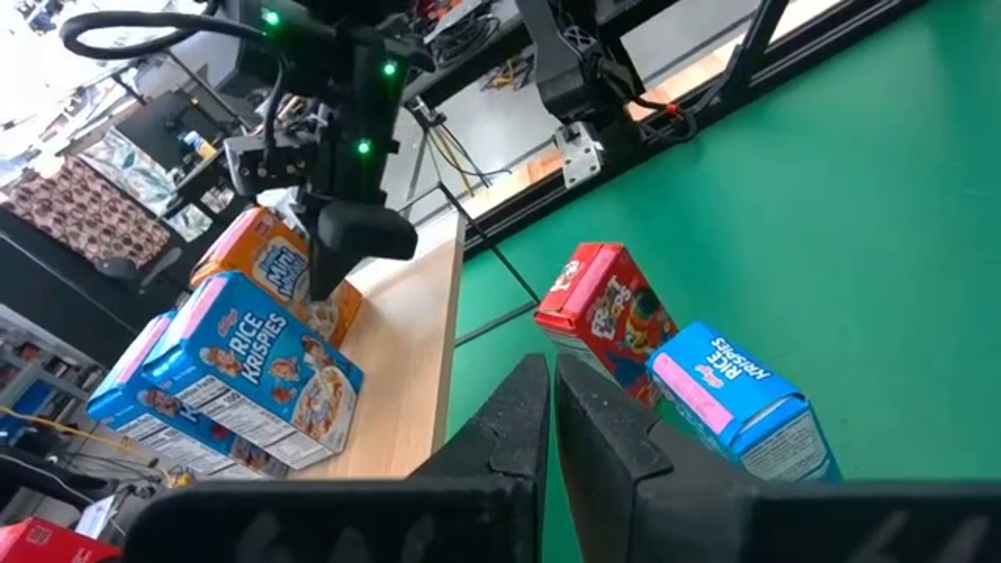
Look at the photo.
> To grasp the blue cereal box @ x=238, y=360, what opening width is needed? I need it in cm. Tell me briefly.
For the blue cereal box @ x=238, y=360, the width is 8.0 cm.
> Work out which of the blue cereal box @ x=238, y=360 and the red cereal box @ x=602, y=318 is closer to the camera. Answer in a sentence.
Of the red cereal box @ x=602, y=318 and the blue cereal box @ x=238, y=360, the one nearer the lens is the blue cereal box.
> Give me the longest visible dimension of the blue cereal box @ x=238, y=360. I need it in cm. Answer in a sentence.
The object referred to as the blue cereal box @ x=238, y=360 is roughly 12.8 cm long.
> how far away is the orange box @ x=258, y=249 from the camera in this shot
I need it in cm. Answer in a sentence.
From where the picture was taken, the orange box @ x=258, y=249 is about 39.8 cm away.
